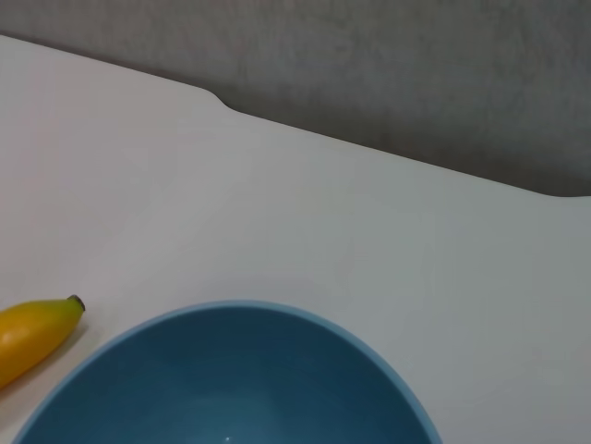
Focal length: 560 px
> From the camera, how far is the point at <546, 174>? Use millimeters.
Roughly 505 mm.
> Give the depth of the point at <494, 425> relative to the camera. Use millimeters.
It's roughly 309 mm from the lens.
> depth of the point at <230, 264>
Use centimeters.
The point at <230, 264> sits about 40.4 cm away.
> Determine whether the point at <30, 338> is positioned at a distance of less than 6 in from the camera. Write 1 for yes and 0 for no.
0
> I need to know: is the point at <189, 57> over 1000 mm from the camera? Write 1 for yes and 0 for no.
0
